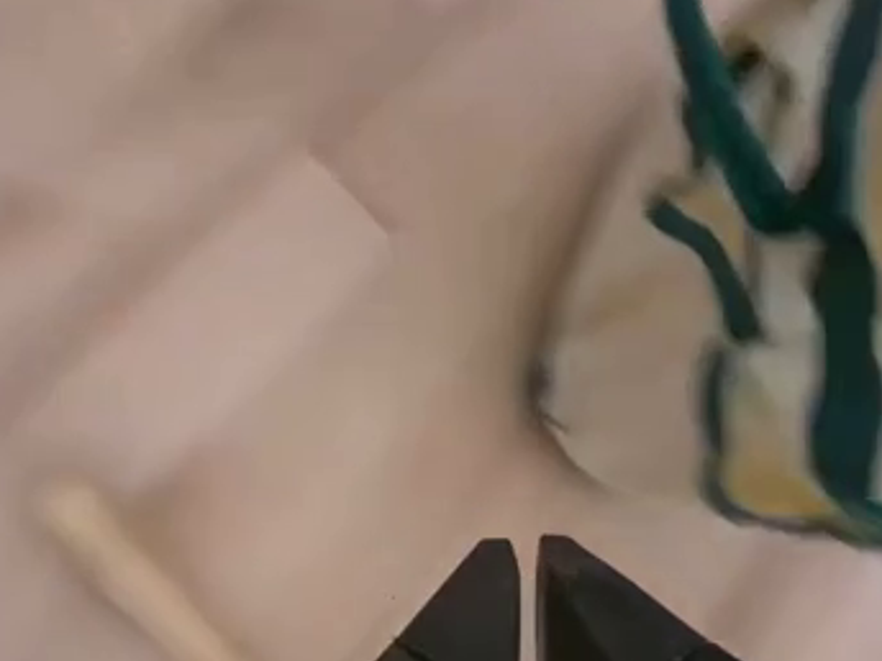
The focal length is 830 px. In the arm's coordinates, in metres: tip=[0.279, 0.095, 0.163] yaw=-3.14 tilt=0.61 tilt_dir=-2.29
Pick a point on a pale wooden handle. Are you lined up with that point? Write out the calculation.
Pale wooden handle: at (124, 570)
Where the gripper would land, going straight down: (255, 531)
Offset right in the picture ≈ -0.040 m
Offset up in the picture ≈ -0.011 m
Picture right, in the arm's axes = (cos(yaw), sin(yaw)) = (cos(-3.14), sin(-3.14)) = (-1.000, -0.002)
Picture up, in the arm's axes = (-sin(yaw), cos(yaw)) = (0.002, -1.000)
Move = offset right × picture right + offset up × picture up = -0.040 × (-1.000, -0.002) + (-0.011) × (0.002, -1.000) = (0.040, 0.011) m
Target = tip + move = (0.279, 0.095) + (0.040, 0.011) = (0.319, 0.106) m
Length of the move = √(0.040² + 0.011²) = 0.041 m
Lined up (within 0.02 m)? 0.041 ≥ 0.02, so no
